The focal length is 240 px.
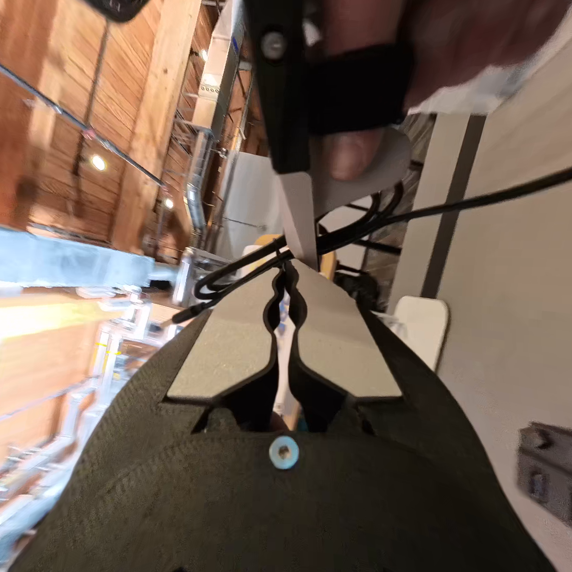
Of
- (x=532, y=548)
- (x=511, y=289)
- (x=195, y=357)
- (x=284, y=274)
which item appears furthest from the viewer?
(x=511, y=289)

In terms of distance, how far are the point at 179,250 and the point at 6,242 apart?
9.318ft

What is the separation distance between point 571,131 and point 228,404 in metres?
0.33

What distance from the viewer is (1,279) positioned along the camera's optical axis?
1326 mm

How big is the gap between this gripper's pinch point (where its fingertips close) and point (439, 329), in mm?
263

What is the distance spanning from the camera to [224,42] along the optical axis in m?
3.03

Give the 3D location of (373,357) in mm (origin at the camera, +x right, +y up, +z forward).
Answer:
(27, -22, 73)

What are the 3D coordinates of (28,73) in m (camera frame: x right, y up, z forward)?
(-1.773, 1.462, 1.653)

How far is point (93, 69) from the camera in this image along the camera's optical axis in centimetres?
229.9

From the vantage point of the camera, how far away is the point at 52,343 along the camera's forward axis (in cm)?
258.0

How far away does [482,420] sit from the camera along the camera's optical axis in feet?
0.71

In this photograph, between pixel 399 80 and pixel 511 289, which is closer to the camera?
pixel 399 80

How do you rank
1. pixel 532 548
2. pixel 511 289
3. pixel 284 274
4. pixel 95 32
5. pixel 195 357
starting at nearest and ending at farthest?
pixel 532 548
pixel 195 357
pixel 284 274
pixel 511 289
pixel 95 32

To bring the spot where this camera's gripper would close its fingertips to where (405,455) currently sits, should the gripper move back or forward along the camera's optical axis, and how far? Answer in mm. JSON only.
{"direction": "back", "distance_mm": 94}

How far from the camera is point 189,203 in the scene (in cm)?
327.3

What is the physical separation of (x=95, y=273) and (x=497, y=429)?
94.31 inches

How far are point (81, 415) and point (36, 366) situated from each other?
0.77 m

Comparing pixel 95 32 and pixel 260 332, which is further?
pixel 95 32

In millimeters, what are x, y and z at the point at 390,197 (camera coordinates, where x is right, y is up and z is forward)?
(1630, 1378, 3756)

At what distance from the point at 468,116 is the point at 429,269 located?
0.25 meters

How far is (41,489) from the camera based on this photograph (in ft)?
7.03

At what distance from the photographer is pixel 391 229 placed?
3457 mm

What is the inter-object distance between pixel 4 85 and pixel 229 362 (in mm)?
2863

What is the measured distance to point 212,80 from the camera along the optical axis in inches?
119.63

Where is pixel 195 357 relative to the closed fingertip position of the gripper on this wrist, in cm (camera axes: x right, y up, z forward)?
(-2.8, -3.2, -6.9)

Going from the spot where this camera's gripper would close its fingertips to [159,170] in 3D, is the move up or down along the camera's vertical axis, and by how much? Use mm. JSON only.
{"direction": "up", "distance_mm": 1420}
